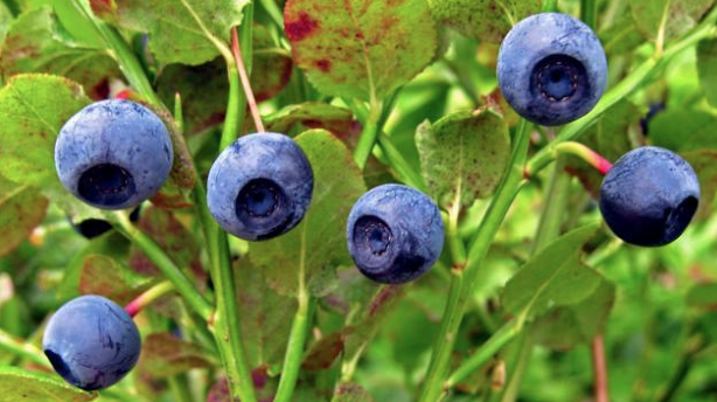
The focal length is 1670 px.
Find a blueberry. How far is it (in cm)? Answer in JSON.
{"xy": [113, 154], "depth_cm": 11.0}
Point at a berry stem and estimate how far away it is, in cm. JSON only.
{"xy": [245, 81], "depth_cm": 11.6}
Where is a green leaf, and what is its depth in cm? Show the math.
Pixel: (317, 223)
Edge pixels: (291, 293), (341, 143)
Apparent size = sqrt((341 - 291)**2 + (293 - 143)**2) = 158 px
True size ~ 1.1 cm
Distance = focal length * true size / apparent size = 1670 * 1.1 / 158 = 11.6 cm
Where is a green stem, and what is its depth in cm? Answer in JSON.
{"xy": [165, 265], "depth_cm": 12.0}
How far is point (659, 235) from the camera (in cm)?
11.4
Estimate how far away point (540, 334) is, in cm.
15.1
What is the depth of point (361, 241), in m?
0.11
